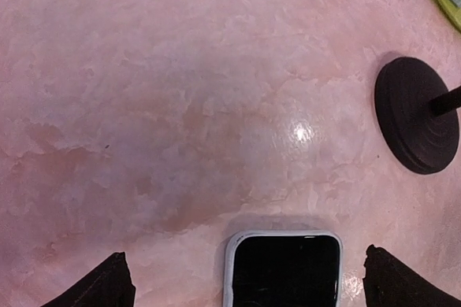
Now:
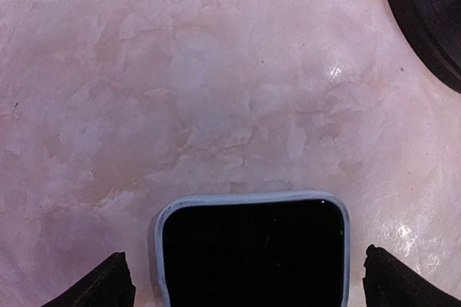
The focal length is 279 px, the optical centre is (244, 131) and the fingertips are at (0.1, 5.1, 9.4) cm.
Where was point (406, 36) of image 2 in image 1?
[383, 133]
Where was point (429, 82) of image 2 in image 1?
[394, 165]
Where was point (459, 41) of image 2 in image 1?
[417, 137]
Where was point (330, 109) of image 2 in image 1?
[333, 180]
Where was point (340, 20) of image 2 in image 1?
[344, 120]
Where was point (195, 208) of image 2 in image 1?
[256, 238]
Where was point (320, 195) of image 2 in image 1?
[326, 233]
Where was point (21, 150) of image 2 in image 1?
[110, 185]
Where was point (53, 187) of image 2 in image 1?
[141, 217]
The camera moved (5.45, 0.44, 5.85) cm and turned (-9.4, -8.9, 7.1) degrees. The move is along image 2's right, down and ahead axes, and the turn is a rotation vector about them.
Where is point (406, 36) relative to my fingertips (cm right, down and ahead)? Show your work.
Same point in image 1: (383, 133)
Lens distortion: too large to triangulate
Depth ~ 12.6 cm
Right of the camera ~ 8.7 cm
Down from the camera ~ -5.1 cm
From the fingertips = (right, down, depth) - fingertips = (8.7, -5.1, 12.6) - (0.1, 5.1, 9.4) = (8.6, -10.2, 3.2) cm
Between the fingers? no
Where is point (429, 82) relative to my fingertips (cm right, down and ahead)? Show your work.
Same point in image 1: (394, 165)
Lens distortion: too large to triangulate
Depth ~ 12.6 cm
Right of the camera ~ 10.0 cm
Down from the camera ~ -2.7 cm
From the fingertips = (right, down, depth) - fingertips = (10.0, -2.7, 12.6) - (0.1, 5.1, 9.4) = (9.9, -7.8, 3.2) cm
Between the fingers? no
